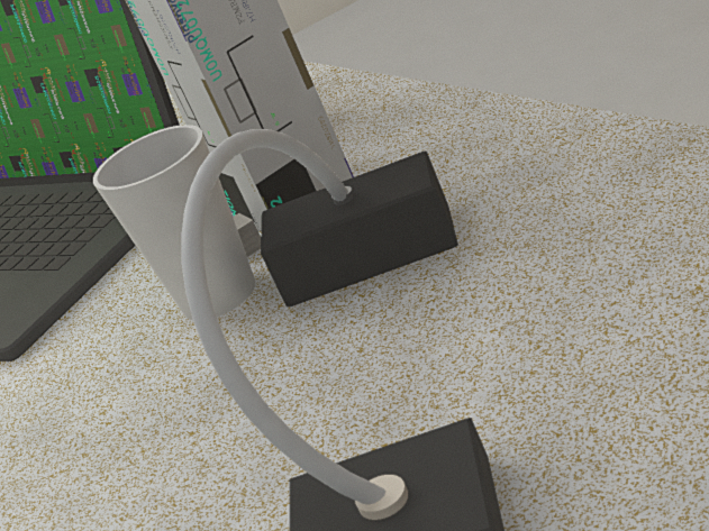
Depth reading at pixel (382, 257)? 84.3 cm
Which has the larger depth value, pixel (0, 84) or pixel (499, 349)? Pixel (0, 84)
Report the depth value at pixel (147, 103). 106.3 cm
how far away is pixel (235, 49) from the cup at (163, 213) 12.8 cm
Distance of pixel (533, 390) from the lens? 69.2 cm
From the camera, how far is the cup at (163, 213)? 83.7 cm
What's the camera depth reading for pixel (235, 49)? 88.9 cm
